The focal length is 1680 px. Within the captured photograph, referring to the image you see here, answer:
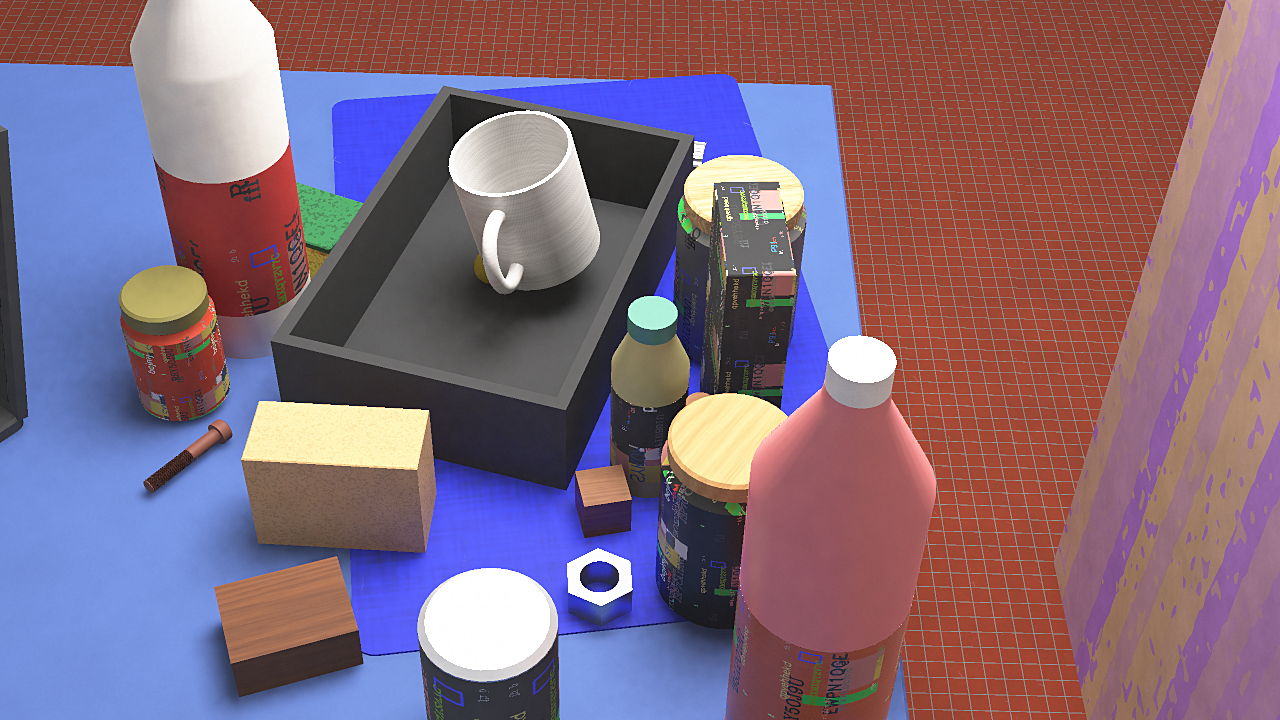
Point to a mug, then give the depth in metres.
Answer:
(534,217), 1.131 metres

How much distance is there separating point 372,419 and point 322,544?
90 millimetres

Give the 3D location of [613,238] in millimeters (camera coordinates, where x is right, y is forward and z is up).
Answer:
(-20, 1270, 92)

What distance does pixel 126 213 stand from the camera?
1285 mm

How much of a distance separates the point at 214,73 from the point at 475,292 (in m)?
0.279

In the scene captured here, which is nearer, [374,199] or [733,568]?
[733,568]

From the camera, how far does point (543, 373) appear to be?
1164mm

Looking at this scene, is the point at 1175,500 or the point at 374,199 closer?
the point at 374,199

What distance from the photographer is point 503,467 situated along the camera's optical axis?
1.093 meters

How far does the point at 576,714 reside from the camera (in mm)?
969

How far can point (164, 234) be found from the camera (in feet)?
4.161

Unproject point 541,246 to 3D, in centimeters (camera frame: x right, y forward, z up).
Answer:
(-6.8, 115.1, 7.8)

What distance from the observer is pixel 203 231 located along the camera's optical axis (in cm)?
109.4

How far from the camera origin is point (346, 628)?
38.13 inches

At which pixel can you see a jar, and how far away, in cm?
(707, 503), 93.5 cm

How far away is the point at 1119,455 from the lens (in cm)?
164.7

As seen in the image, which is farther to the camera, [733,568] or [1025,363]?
[1025,363]

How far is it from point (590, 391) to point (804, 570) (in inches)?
13.50

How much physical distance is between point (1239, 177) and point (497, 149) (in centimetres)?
60.0
